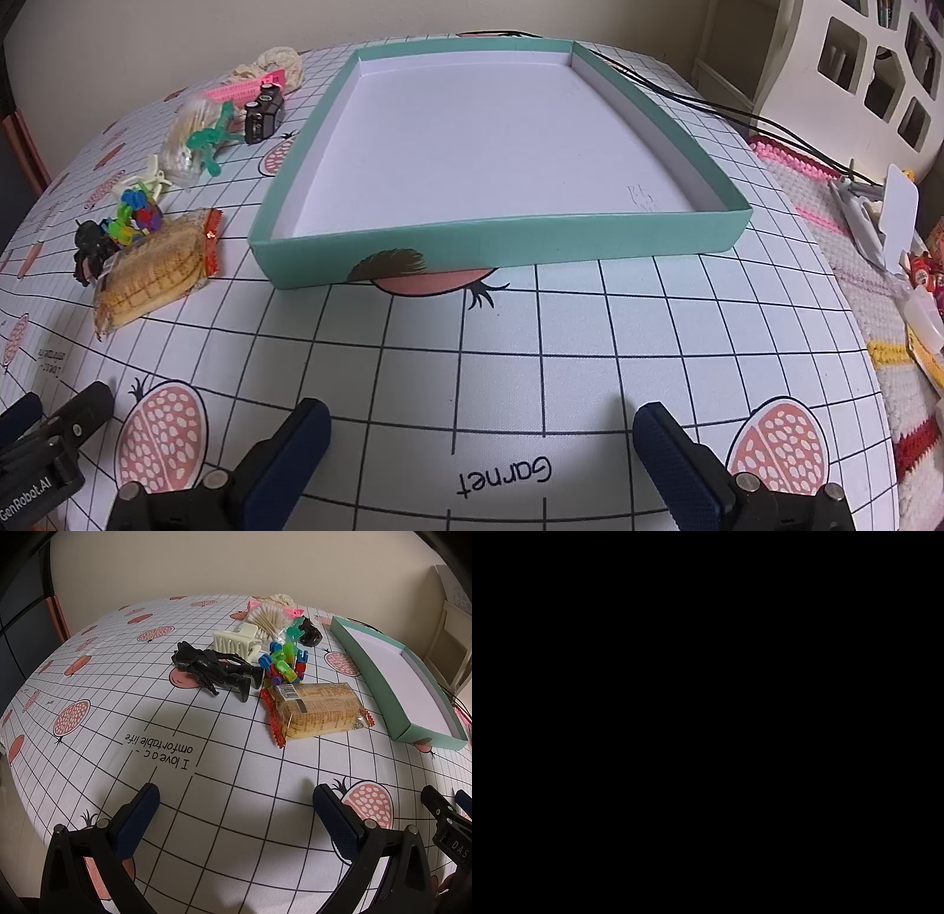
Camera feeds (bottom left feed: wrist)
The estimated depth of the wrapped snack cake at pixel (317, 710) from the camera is 0.123 metres.
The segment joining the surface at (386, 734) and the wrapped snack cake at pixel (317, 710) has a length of 0.099 metres.
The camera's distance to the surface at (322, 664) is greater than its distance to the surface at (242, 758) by 0.076 metres.
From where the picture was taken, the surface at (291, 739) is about 0.137 metres away.
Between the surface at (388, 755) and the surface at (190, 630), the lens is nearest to the surface at (388, 755).
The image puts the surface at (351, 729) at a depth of 0.142 metres.
